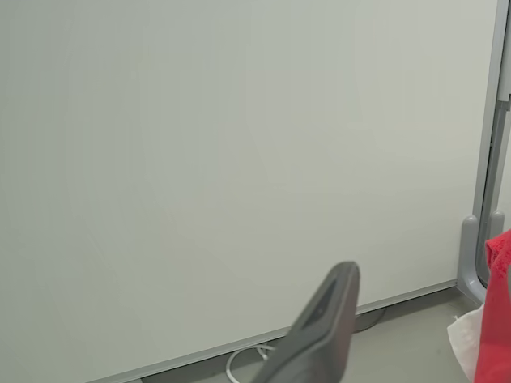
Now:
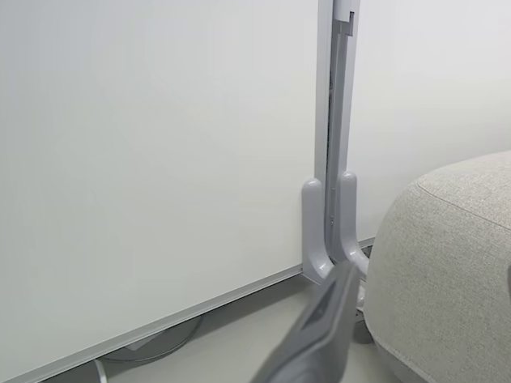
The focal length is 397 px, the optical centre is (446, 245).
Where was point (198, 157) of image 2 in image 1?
[399, 199]
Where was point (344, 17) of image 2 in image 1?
[504, 98]
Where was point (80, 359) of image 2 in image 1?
hidden
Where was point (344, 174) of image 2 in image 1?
[495, 212]
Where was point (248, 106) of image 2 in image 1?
[433, 165]
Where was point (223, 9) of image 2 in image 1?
[425, 104]
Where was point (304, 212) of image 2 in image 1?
[461, 240]
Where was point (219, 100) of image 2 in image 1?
[415, 162]
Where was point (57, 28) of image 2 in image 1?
[336, 126]
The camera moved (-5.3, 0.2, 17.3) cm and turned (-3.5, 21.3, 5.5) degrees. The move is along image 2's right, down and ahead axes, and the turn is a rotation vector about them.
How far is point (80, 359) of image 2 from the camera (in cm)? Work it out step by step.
In image 1: hidden, so can't triangulate
Depth ~ 49.0 cm
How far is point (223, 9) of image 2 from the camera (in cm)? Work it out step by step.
In image 1: (425, 104)
Lens distortion: too large to triangulate
Depth ~ 46.5 cm
